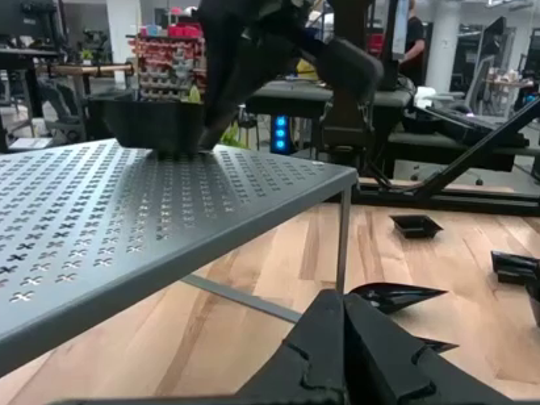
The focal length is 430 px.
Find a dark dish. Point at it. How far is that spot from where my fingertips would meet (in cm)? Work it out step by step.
Where the fingertips would meet: pixel (346, 311), depth ≈ 11.0 cm
Dark dish: pixel (153, 124), depth ≈ 33.0 cm
Forward = object depth − fingertip depth = 33.0 − 11.0 = 22.0 cm
Right of the fingertips ≈ -13.0 cm
Down from the fingertips ≈ -10.6 cm
Straight-line distance = √(forward² + right² + down²) = √(22.0² + (-13.0)² + (-10.6)²) = 27.7 cm
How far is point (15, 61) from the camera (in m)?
2.818
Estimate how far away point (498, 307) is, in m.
0.456
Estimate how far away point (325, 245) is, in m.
0.580
